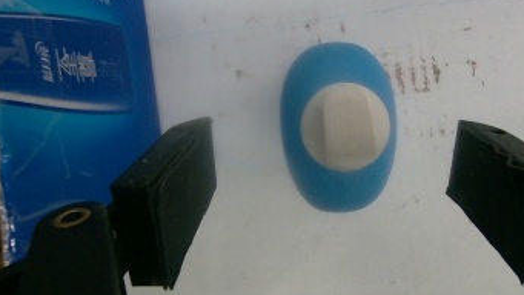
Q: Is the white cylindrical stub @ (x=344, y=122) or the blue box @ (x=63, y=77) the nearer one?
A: the white cylindrical stub
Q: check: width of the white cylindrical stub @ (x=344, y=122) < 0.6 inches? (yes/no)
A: no
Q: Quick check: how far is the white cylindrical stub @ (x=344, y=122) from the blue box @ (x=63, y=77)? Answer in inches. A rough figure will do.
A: around 7 inches
